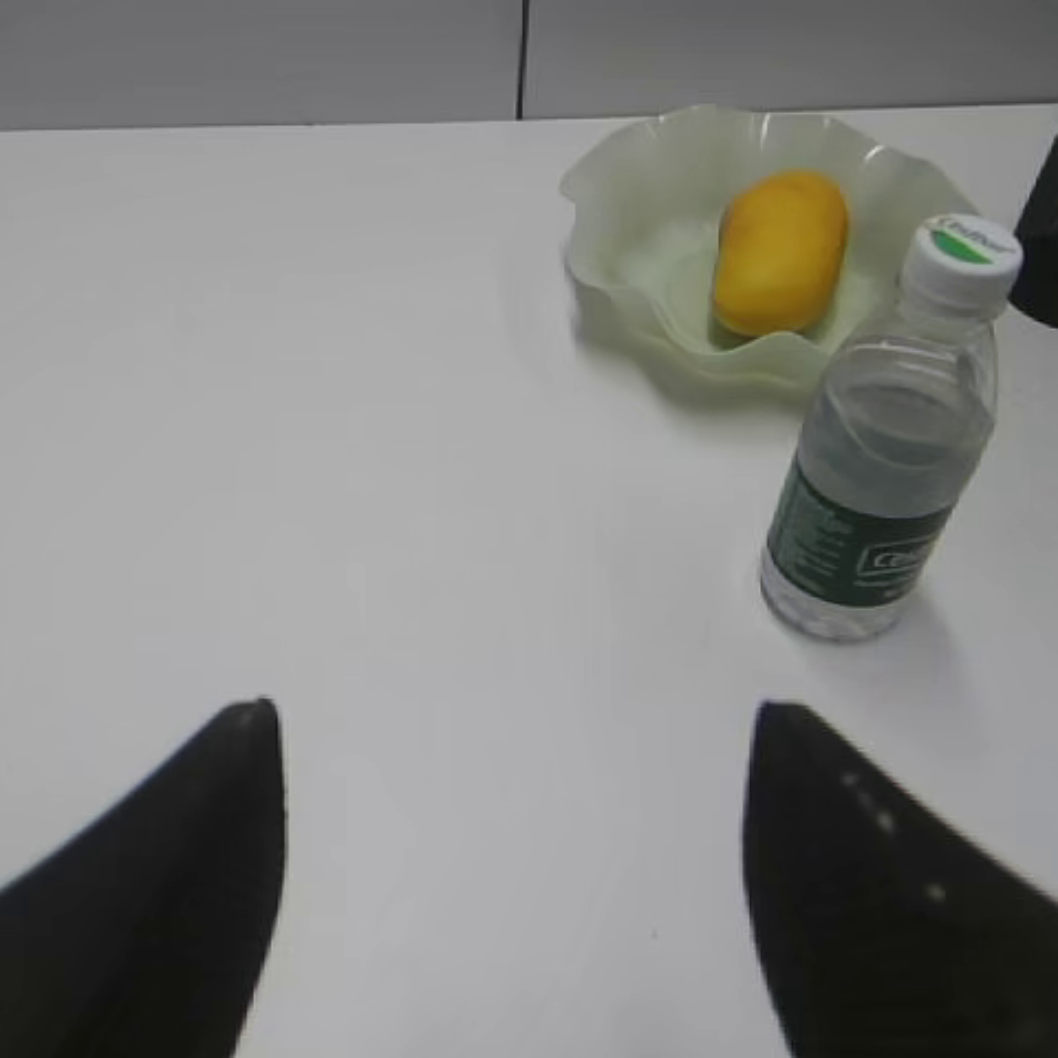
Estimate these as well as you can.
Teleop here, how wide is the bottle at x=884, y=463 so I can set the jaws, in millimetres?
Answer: 58 mm
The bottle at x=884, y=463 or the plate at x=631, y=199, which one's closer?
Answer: The bottle
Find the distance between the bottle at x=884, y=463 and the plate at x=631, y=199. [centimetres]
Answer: 28.1 cm
